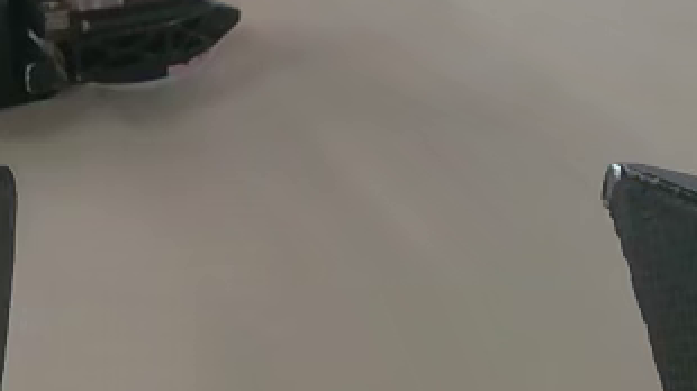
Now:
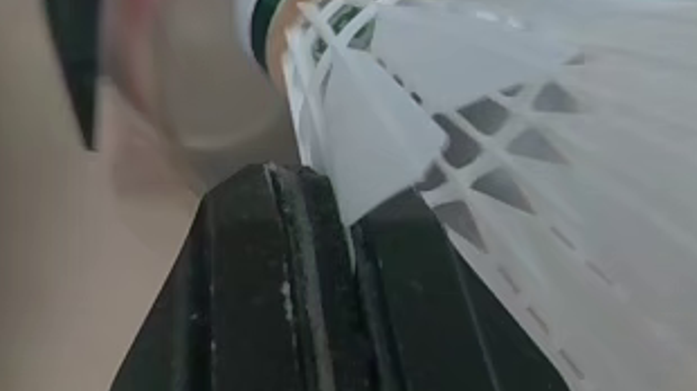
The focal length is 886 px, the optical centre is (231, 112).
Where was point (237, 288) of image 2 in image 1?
on the gripper
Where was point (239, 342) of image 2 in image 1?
on the gripper
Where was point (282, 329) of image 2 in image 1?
on the gripper
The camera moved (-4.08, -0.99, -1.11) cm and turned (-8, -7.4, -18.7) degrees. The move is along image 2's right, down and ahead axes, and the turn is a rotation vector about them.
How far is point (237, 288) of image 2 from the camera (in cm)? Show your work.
Match in image 1: it moves with the camera, so can't triangulate
Depth ≈ 6.6 cm
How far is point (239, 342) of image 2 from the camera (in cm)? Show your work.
Match in image 1: it moves with the camera, so can't triangulate
Depth ≈ 6.2 cm
